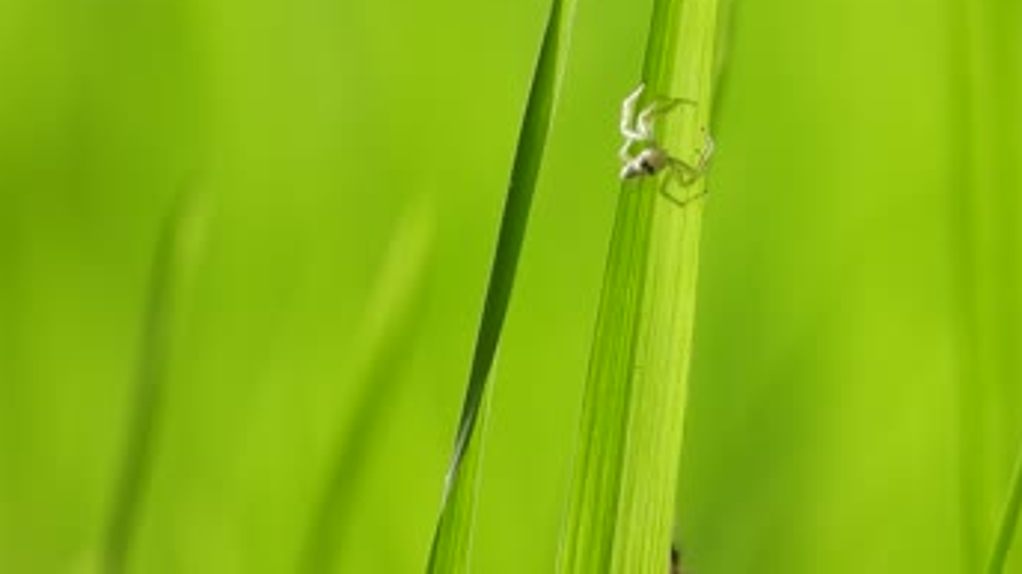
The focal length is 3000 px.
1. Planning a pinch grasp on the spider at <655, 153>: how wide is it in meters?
0.010 meters
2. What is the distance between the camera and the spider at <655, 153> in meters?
0.298 meters
